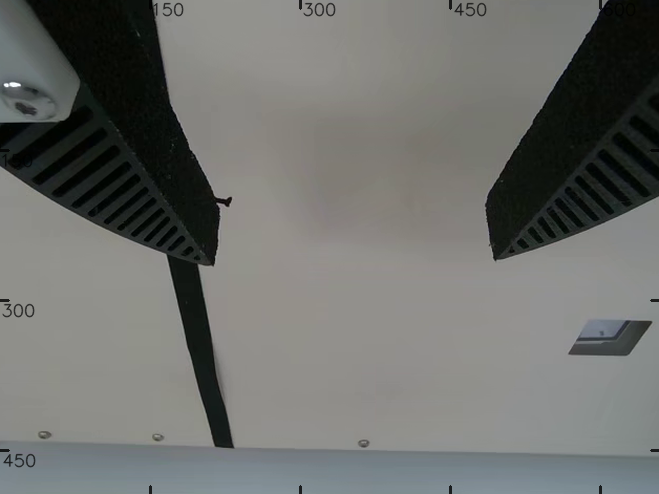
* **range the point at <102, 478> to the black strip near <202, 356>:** 28.2 cm
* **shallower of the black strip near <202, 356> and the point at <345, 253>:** The point at <345, 253>
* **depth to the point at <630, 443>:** 53.0 cm
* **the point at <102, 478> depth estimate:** 53.9 cm
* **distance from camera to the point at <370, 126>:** 28.0 cm
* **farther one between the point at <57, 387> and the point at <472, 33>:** The point at <57, 387>
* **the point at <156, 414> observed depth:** 49.2 cm
